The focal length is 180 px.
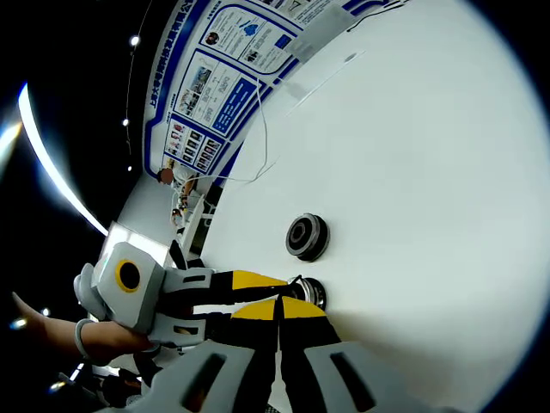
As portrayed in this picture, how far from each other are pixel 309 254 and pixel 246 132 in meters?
2.768

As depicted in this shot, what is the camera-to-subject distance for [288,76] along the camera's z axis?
1.704m

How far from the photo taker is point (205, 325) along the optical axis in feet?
0.378

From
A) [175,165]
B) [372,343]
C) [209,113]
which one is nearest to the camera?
[372,343]

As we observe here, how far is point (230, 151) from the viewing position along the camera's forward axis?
293.8 centimetres

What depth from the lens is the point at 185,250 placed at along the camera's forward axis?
5.834 ft

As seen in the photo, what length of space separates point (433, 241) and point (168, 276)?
22.4 centimetres

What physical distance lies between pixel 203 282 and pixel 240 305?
0.117 meters

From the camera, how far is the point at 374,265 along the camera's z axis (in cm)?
11.0

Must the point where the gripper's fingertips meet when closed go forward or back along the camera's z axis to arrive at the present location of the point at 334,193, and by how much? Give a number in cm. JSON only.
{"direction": "forward", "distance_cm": 5.3}

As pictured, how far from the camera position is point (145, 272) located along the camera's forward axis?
0.390ft

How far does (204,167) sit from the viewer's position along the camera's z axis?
3.369m

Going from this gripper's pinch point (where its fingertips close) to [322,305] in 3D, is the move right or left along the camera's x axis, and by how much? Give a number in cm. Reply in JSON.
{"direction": "right", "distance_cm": 3.0}

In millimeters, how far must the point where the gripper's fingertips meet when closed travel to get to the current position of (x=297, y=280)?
20

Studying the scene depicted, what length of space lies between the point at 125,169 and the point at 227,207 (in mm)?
4224

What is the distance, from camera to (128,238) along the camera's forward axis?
126.06 inches

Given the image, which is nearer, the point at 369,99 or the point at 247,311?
the point at 247,311

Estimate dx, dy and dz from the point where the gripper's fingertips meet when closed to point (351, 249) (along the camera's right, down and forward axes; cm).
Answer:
(5.4, -3.2, 0.8)

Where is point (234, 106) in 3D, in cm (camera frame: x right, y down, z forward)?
(-60.8, -146.7, 214.3)

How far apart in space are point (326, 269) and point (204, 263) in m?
0.498

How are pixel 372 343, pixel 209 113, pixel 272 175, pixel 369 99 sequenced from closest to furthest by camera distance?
pixel 372 343, pixel 369 99, pixel 272 175, pixel 209 113

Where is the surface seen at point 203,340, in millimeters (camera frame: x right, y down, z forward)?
(-58, 98, 105)

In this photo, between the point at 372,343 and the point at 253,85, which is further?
the point at 253,85

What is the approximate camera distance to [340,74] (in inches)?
11.68

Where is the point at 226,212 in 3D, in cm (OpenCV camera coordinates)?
(-15.9, -0.2, 54.3)

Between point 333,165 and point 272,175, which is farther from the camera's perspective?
point 272,175

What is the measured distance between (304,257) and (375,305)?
79mm
